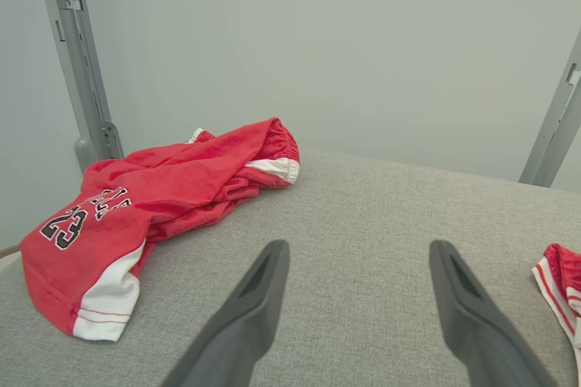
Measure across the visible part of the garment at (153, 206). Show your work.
True size ≈ 23.2 cm
Edge pixels: (38, 310), (245, 126)
Apparent size = √((245 − 38)² + (310 − 126)²) = 277 px
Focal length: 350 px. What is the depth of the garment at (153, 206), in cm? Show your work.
Depth = focal length × true size / apparent size = 350 × 23.2 / 277 = 29.3 cm
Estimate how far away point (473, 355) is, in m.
0.076
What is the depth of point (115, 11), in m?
0.702
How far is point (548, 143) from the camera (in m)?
0.731
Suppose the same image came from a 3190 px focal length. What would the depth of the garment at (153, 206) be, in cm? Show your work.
Depth = focal length × true size / apparent size = 3190 × 23.2 / 277 = 267.2 cm
